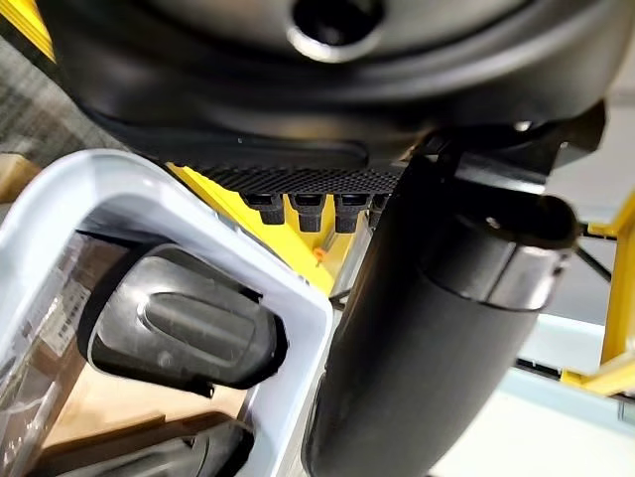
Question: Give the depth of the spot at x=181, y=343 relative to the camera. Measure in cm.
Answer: 32.6 centimeters

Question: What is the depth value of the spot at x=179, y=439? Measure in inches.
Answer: 13.0 inches

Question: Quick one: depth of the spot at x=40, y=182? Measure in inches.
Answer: 7.5 inches

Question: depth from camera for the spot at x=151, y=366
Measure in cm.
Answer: 30.7 centimeters

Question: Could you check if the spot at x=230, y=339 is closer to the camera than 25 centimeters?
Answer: No

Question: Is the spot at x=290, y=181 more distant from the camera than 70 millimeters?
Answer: Yes

